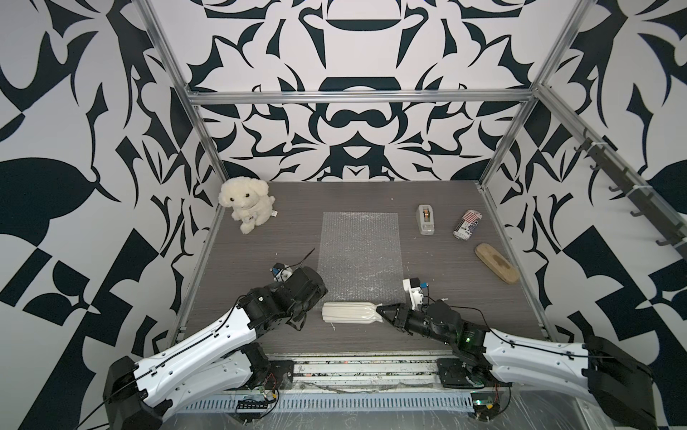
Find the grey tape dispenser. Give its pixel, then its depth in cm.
(425, 214), 105.5 cm
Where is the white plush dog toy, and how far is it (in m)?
(253, 205), 0.992 m
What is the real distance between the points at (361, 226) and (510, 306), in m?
0.572
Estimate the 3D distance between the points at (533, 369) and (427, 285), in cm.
28.3
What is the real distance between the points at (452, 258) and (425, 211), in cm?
20.1
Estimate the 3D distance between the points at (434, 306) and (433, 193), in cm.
70.6
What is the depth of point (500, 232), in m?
1.101
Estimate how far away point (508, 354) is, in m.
0.557
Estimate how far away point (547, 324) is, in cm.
89.3
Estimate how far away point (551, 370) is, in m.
0.505
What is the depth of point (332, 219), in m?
1.094
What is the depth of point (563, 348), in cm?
50.3
